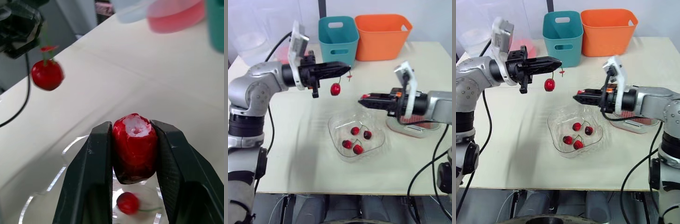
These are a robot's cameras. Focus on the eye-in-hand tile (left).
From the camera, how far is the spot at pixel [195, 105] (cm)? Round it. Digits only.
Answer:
31
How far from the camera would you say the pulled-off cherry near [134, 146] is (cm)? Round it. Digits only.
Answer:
7
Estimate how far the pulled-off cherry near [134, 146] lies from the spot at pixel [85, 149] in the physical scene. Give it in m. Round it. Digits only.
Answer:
0.02
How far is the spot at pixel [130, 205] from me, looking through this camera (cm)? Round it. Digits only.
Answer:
23
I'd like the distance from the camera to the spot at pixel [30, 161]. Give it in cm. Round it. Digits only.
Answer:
38
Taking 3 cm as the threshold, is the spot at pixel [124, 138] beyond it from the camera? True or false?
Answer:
true
